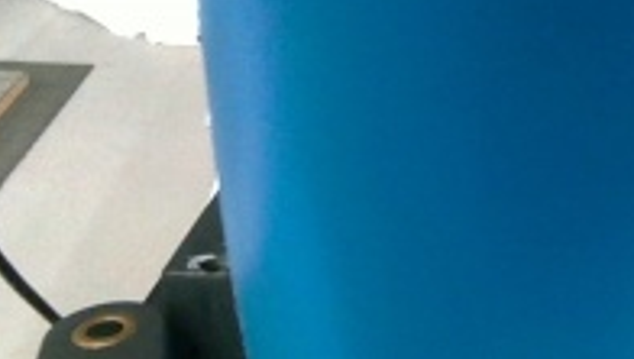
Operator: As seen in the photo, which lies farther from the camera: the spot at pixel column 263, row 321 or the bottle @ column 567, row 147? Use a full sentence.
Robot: From the camera's viewpoint, the farther of the spot at pixel column 263, row 321 and the bottle @ column 567, row 147 is the spot at pixel column 263, row 321.
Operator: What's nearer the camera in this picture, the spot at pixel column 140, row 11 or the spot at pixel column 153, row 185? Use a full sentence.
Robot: When the spot at pixel column 140, row 11 and the spot at pixel column 153, row 185 are compared by distance to the camera, the closer is the spot at pixel column 153, row 185.
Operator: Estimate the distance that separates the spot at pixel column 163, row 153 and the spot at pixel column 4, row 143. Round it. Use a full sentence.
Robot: distance from the spot at pixel column 163, row 153 to the spot at pixel column 4, row 143 is roughly 1 foot
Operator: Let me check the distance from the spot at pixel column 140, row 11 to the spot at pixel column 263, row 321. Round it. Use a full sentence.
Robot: The actual distance between the spot at pixel column 140, row 11 and the spot at pixel column 263, row 321 is close to 6 feet.
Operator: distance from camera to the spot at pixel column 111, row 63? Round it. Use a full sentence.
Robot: The spot at pixel column 111, row 63 appears at a camera distance of 6 feet.
